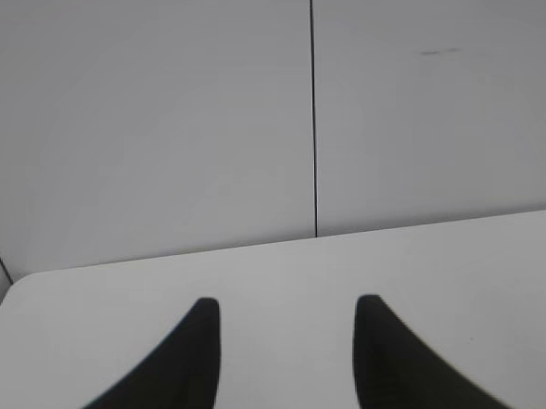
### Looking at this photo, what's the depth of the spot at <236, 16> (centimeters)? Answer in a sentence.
In this image, the depth of the spot at <236, 16> is roughly 45.7 centimeters.

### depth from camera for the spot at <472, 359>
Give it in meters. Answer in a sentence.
The spot at <472, 359> has a depth from the camera of 0.440 meters.

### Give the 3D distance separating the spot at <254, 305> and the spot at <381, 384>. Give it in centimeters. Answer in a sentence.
Taking depth into account, the spot at <254, 305> and the spot at <381, 384> are 44.7 centimeters apart.

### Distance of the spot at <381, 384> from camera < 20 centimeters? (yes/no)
yes

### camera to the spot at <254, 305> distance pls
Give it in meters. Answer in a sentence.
The distance from the camera to the spot at <254, 305> is 0.528 meters.

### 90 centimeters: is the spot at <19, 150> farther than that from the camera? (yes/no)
no

